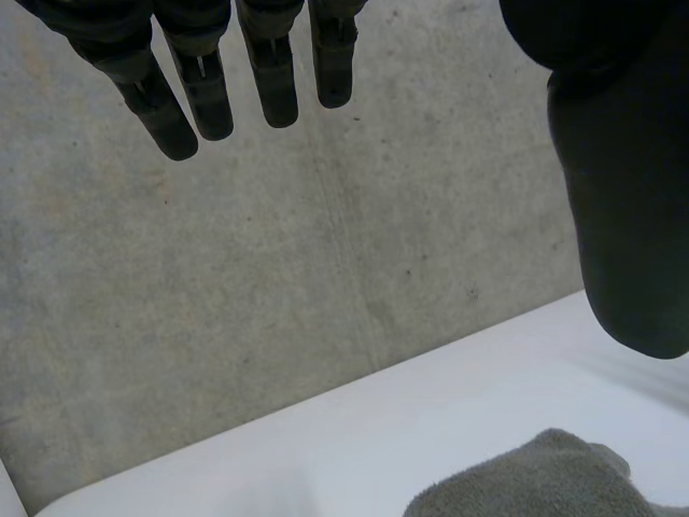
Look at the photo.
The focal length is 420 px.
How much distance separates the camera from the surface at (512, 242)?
78.2 cm
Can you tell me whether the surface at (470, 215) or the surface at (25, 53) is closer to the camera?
the surface at (25, 53)
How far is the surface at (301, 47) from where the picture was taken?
63.9 cm
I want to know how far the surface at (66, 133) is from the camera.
56.8 cm
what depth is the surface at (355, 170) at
68.5 cm
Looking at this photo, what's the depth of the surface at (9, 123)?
54.9 cm
